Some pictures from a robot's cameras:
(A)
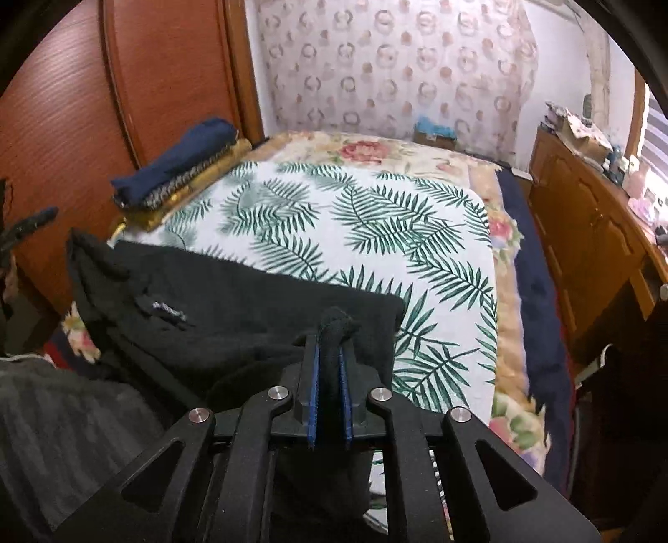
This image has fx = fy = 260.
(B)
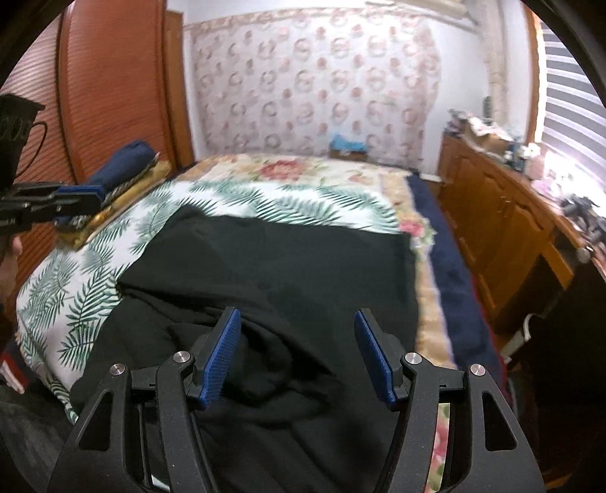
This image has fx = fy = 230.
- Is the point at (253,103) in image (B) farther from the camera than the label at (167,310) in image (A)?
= Yes.
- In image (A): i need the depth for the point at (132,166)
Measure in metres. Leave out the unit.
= 0.783
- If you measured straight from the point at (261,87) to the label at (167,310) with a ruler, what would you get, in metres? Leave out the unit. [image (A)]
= 2.484
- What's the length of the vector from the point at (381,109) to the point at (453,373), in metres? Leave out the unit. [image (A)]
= 2.170
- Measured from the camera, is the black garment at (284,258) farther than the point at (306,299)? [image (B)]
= Yes.
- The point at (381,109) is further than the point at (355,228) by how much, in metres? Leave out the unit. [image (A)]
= 1.412
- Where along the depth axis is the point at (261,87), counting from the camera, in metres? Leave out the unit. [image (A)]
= 1.880
